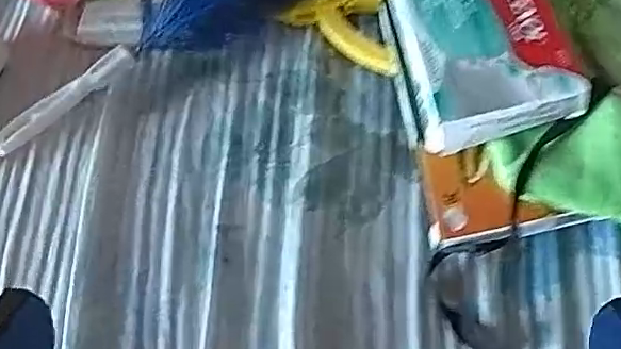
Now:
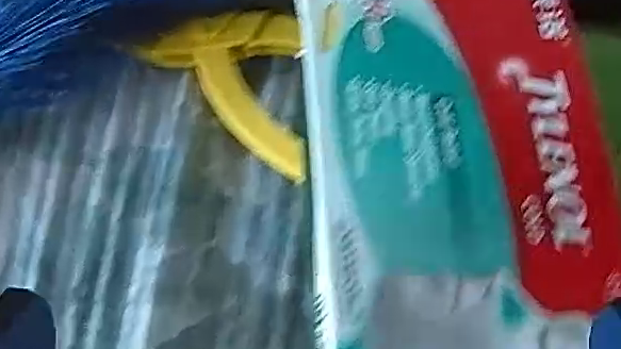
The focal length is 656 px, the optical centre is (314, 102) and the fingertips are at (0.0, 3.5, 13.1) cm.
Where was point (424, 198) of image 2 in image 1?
[461, 28]
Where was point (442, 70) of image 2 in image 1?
out of view
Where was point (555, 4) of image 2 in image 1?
out of view
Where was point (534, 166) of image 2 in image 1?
[512, 11]
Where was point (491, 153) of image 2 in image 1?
[490, 7]
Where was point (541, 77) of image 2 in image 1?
out of view
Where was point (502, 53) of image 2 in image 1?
out of view
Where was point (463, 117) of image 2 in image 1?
out of view
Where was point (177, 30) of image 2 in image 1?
out of view
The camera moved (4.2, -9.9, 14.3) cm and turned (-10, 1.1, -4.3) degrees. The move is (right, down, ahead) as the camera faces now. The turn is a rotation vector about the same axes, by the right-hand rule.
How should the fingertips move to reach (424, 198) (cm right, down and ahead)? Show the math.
In image 1: (461, 28)
Lens distortion: small
Corrected for the turn = (461, 28) rotated by (10, -1.1, 4.3) degrees = (462, -80)
Shift in y = -80 − 198 = -278 px
Pixels from centre = -80 − 102 = -182 px
Depth = (focal length × move down − pixels from centre × move ahead) / shift = (656 × (-9.9) − (-182) × 14.3) / (-278) = (-6494.4 − (-2602.6)) / (-278) = -3891.8 / (-278) = 14.0 cm
Right of the camera = (x − centre x) × depth / focal length = (424 − 314) × 14.0 / 656 = 2.3 cm
Down from the camera = (y − centre y) × depth / focal length = (198 − 102) × 14.0 / 656 = 2.0 cm
From the fingertips = (right, down, depth) − fingertips = (2.3, 2.0, 14.0) − (0.0, 3.5, 13.1) = (2.3, -1.5, 0.9) cm
Is that point where the fingertips would close? maybe
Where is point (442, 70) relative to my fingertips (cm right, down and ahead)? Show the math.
In image 1: out of view, so can't triangulate
Depth ≈ 15.0 cm
Right of the camera = (x − centre x) × depth / focal length = (442 − 314) × 15.0 / 656 = 2.9 cm
Down from the camera = (y − centre y) × depth / focal length = (70 − 102) × 15.0 / 656 = -0.7 cm
From the fingertips = (right, down, depth) − fingertips = (2.9, -0.7, 15.0) − (0.0, 3.5, 13.1) = (2.9, -4.2, 1.9) cm
Is that point where the fingertips would close? no
